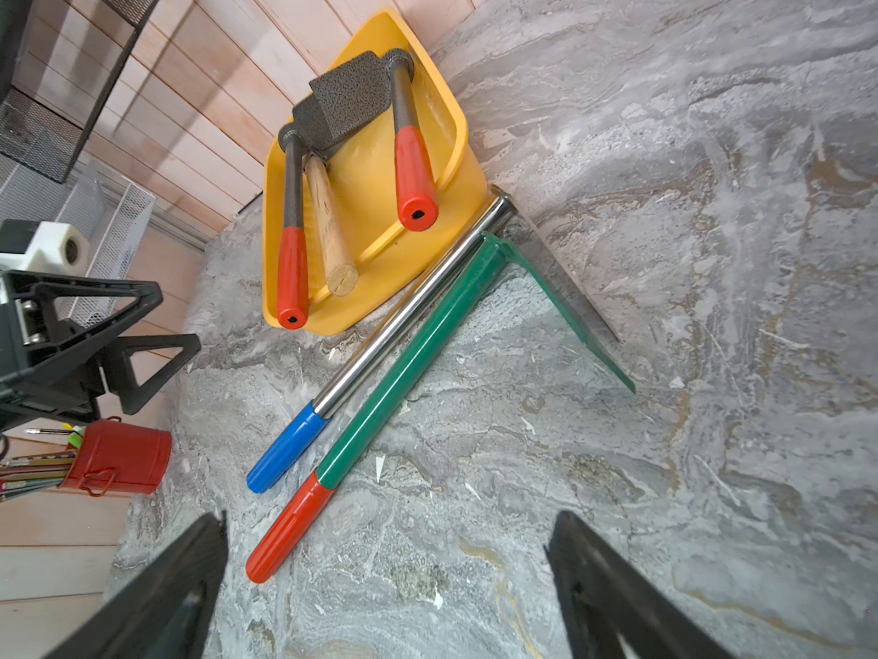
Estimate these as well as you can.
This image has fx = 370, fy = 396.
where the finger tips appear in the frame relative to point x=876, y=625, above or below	above
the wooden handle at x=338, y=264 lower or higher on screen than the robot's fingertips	higher
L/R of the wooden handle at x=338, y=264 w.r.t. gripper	left
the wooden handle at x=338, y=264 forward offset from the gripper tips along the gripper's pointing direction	8.1 in
